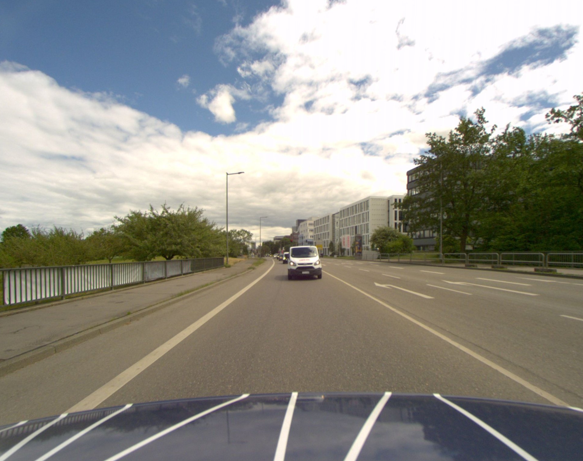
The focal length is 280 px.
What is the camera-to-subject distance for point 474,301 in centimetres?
829

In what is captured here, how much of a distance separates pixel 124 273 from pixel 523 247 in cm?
2936

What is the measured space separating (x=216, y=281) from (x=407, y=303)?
34.0 ft

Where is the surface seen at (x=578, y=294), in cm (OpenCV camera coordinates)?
(945, 212, 881)

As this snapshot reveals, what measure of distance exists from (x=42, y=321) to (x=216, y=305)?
165 inches

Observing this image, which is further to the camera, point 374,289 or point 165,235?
point 165,235

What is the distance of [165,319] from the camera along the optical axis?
7064 mm

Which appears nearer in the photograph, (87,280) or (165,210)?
(87,280)

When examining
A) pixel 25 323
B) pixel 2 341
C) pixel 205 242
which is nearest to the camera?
pixel 2 341

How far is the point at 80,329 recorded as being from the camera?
18.9 ft

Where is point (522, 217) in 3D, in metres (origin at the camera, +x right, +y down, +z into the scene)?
(21.08, -1.16, 25.08)

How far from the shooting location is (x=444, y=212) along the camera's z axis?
3454 centimetres

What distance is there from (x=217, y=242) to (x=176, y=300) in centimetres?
1974

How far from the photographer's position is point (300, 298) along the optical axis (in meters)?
9.87

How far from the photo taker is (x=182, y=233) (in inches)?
966

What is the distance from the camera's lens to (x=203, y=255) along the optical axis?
2578 cm

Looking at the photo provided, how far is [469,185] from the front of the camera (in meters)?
30.5

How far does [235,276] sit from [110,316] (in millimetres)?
11679

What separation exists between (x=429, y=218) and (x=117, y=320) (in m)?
32.3

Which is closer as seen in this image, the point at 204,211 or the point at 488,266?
the point at 488,266

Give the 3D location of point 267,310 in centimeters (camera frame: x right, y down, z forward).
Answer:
(-68, 235, 785)

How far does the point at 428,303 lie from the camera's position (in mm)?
8246

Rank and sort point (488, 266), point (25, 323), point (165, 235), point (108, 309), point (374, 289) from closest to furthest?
point (25, 323)
point (108, 309)
point (374, 289)
point (488, 266)
point (165, 235)
